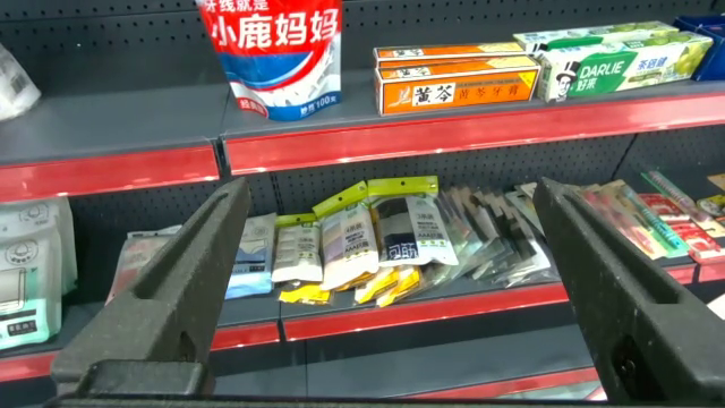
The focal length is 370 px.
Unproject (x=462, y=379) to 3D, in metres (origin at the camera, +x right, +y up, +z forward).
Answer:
(0.279, -0.463, 1.003)

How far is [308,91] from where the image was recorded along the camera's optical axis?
42.2 centimetres

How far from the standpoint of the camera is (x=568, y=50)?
431mm

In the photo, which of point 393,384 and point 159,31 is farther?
point 393,384

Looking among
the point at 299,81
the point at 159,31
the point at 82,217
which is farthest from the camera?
the point at 82,217

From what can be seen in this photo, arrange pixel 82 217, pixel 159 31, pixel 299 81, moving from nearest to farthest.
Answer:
pixel 299 81, pixel 159 31, pixel 82 217

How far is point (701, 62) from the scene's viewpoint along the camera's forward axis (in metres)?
0.497

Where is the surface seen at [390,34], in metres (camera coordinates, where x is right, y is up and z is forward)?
(0.055, 0.288, 0.640)

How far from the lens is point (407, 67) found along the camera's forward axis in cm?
42.4

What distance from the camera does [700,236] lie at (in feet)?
2.861

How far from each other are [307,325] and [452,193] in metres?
0.447

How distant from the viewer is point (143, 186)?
42.5 centimetres

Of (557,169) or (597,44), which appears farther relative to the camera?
(557,169)

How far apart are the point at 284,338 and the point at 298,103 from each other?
474mm

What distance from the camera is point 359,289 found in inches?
28.62

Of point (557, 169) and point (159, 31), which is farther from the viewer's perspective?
point (557, 169)

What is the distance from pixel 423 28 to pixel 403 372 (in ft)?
2.743

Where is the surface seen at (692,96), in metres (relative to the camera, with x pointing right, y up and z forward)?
(0.426, 0.137, 0.479)

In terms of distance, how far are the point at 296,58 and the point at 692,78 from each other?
0.525 meters

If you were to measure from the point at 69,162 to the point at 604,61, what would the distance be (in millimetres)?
606

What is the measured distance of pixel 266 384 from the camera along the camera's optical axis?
99.4cm

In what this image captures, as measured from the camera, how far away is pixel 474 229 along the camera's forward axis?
80.3cm

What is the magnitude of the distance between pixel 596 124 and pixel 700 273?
0.641 m
